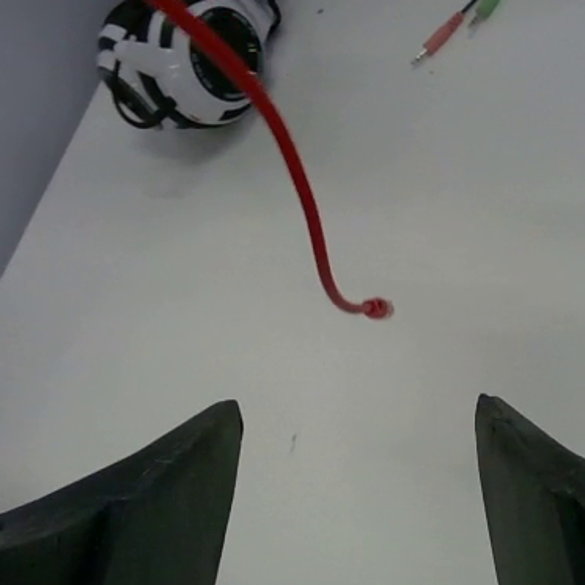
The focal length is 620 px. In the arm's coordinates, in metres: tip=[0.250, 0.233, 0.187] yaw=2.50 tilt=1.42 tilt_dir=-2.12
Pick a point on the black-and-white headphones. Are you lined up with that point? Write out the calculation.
Black-and-white headphones: at (161, 79)
Spot straight below the gripper: (554, 536)
Offset right in the image ≈ -0.211 m
Offset up in the image ≈ 0.328 m
Image right, in the arm's axes = (cos(yaw), sin(yaw)) = (cos(2.50), sin(2.50)) = (-0.801, 0.598)
Image up, in the arm's axes = (-sin(yaw), cos(yaw)) = (-0.598, -0.801)
Move = offset right × image right + offset up × image up = -0.211 × (-0.801, 0.598) + 0.328 × (-0.598, -0.801) = (-0.027, -0.389) m
Target = tip + move = (0.250, 0.233) + (-0.027, -0.389) = (0.223, -0.156) m
Length of the move = √((-0.027)² + (-0.389)²) = 0.390 m
Lined up (within 0.02 m)? 0.390 ≥ 0.02, so no
